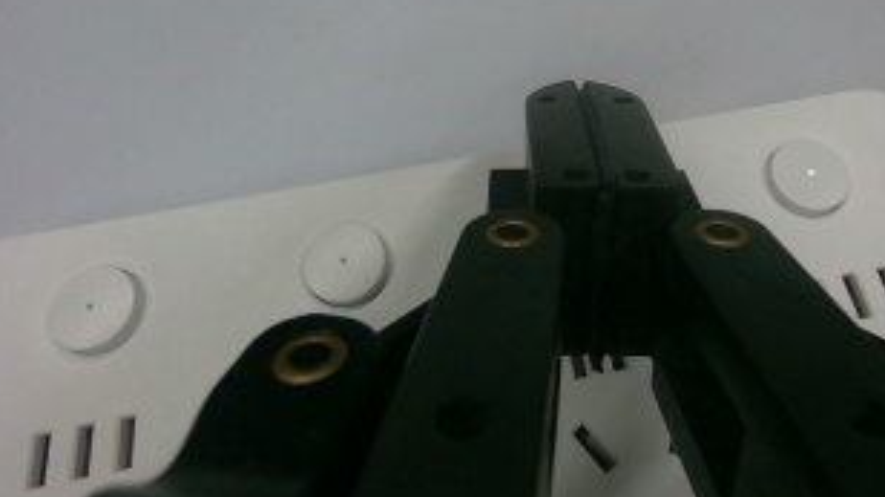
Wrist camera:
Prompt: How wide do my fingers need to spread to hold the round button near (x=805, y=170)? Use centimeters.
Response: Side to side, the width of the round button near (x=805, y=170) is about 1.5 cm.

